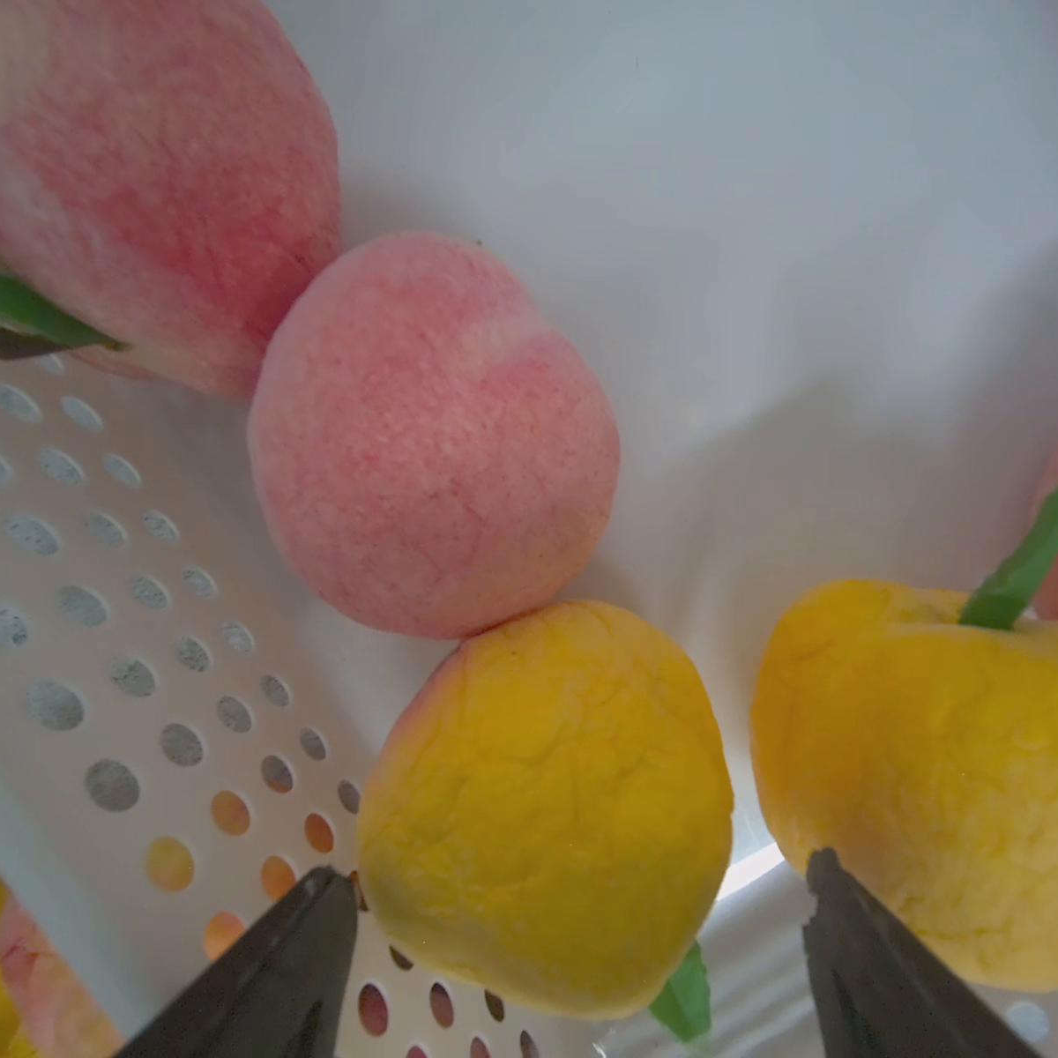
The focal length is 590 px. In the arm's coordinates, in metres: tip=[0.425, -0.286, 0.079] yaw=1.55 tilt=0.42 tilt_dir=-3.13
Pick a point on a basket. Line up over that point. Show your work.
Basket: pixel (33, 551)
Going straight down, the gripper lands at: (585, 883)
Offset right in the image ≈ -0.099 m
Offset up in the image ≈ 0.049 m
Image right, in the arm's axes = (cos(yaw), sin(yaw)) = (cos(1.55), sin(1.55)) = (0.021, 1.000)
Image up, in the arm's axes = (-sin(yaw), cos(yaw)) = (-1.000, 0.021)
Move = offset right · image right + offset up · image up = -0.099 · (0.021, 1.000) + 0.049 · (-1.000, 0.021) = (-0.051, -0.098) m
Goal = tip + move = (0.425, -0.286) + (-0.051, -0.098) = (0.374, -0.384) m
Distance to move = √((-0.051)² + (-0.098)²) = 0.110 m
Lined up already (within 0.02 m)? 0.110 ≥ 0.02, so no
